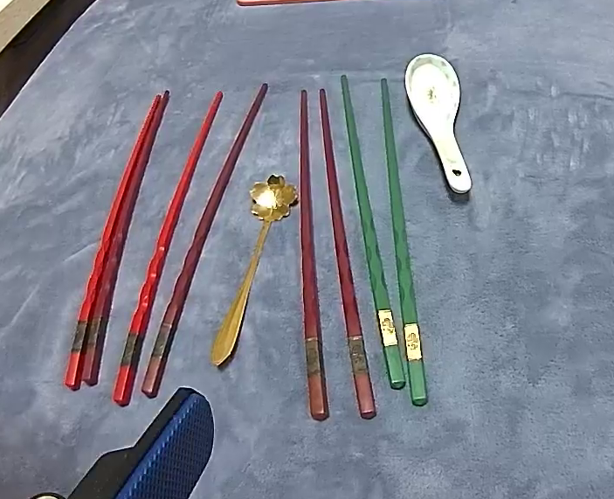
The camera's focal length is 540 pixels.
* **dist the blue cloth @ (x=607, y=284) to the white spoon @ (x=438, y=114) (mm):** 154
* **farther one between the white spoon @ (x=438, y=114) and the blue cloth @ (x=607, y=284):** white spoon
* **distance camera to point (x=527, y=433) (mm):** 212
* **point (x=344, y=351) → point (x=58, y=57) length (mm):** 460
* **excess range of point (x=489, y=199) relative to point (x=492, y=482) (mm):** 90
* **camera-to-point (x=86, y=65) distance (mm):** 484
